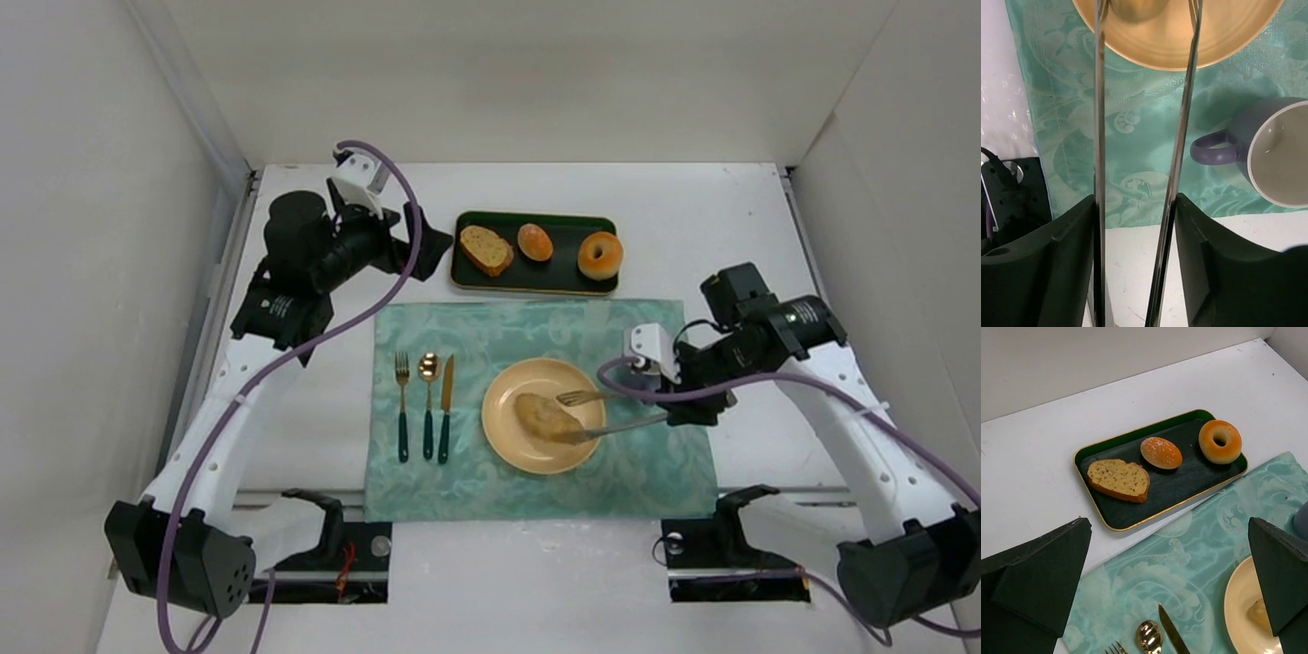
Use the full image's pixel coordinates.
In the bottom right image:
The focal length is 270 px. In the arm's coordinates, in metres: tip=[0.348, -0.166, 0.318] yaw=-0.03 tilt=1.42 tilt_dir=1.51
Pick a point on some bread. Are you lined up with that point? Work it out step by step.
Bread: at (1257, 613)
Going straight down, the gripper lands at: (1141, 602)
Gap right in the picture ≈ 0.182 m
Gap up in the picture ≈ -0.017 m
Picture right, in the arm's axes = (cos(yaw), sin(yaw)) = (cos(-0.03), sin(-0.03)) = (1.000, -0.030)
Picture up, in the arm's axes = (-sin(yaw), cos(yaw)) = (0.030, 1.000)
Move = gap right × picture right + gap up × picture up = 0.182 × (1.000, -0.030) + (-0.017) × (0.030, 1.000) = (0.181, -0.022) m
Goal = tip + move = (0.348, -0.166) + (0.181, -0.022) = (0.529, -0.188) m
Length of the move = √(0.181² + (-0.022)²) = 0.182 m
Lined up (within 0.02 m)? 0.182 ≥ 0.02, so no
